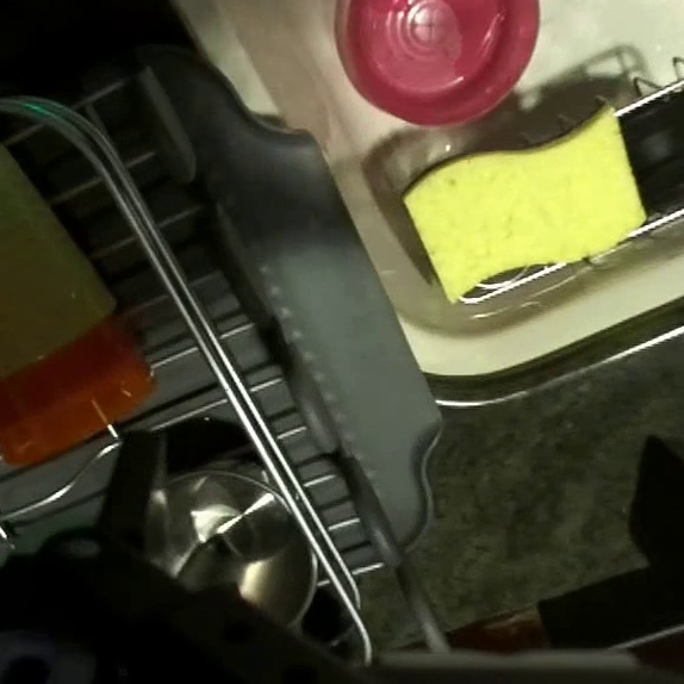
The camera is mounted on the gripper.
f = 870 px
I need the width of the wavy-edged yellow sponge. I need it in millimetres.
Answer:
69
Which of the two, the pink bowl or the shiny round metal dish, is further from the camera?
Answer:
pink bowl
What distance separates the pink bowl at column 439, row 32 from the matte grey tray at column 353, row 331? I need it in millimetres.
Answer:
268
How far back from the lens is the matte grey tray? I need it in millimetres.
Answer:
436
